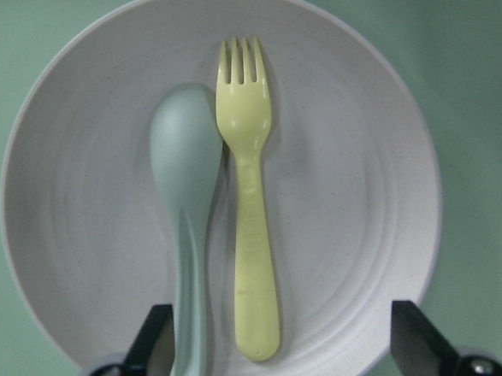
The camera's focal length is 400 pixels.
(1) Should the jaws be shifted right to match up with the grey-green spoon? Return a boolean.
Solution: false
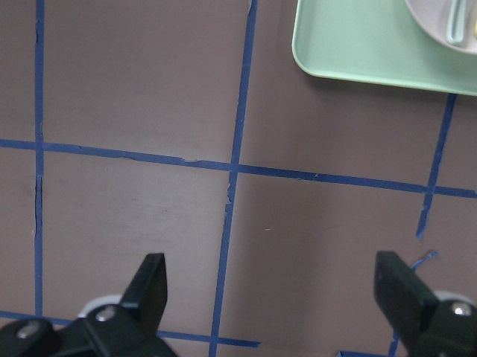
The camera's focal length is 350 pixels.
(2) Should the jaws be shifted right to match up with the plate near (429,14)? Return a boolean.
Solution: true
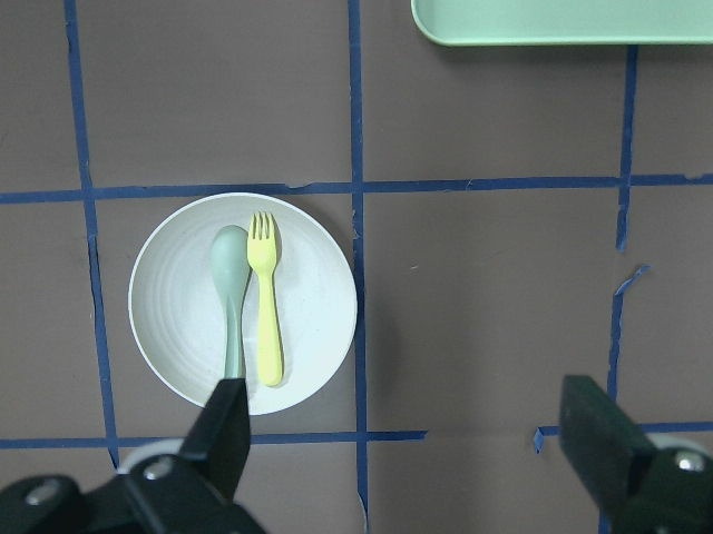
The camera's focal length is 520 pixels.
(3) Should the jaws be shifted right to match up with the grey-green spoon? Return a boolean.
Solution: false
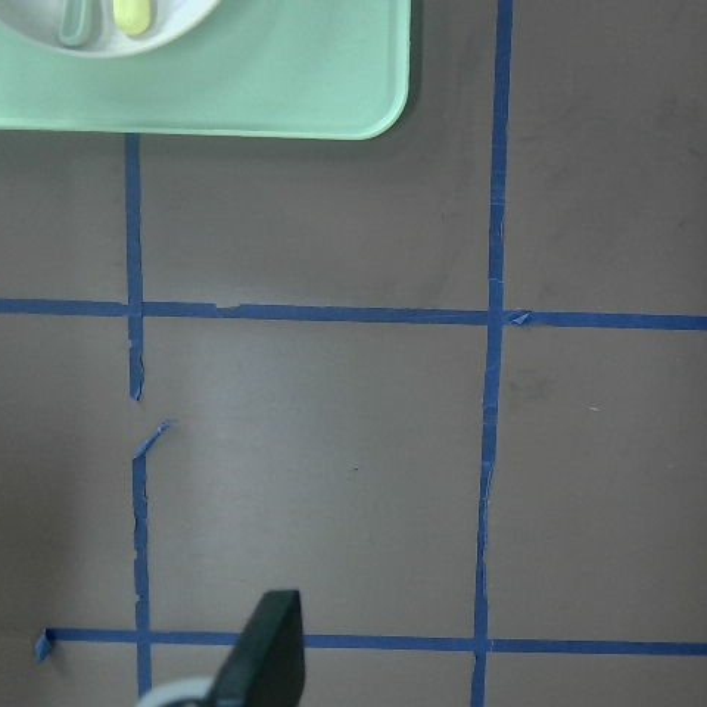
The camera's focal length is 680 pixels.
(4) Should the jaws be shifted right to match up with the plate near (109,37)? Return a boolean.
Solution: false
